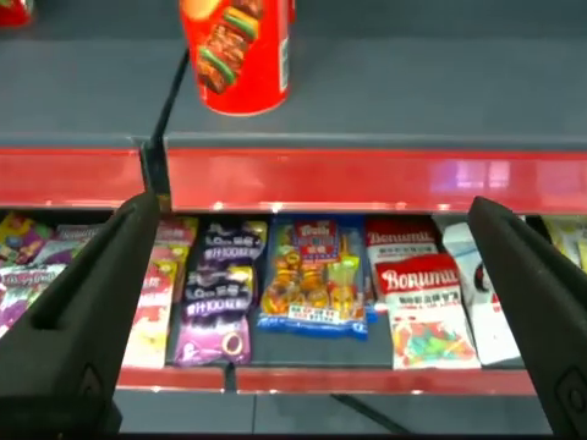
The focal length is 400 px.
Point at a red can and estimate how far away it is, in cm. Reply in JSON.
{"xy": [234, 28], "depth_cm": 22.7}
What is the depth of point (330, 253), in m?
0.650
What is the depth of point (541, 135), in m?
0.253
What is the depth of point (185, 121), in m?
0.265
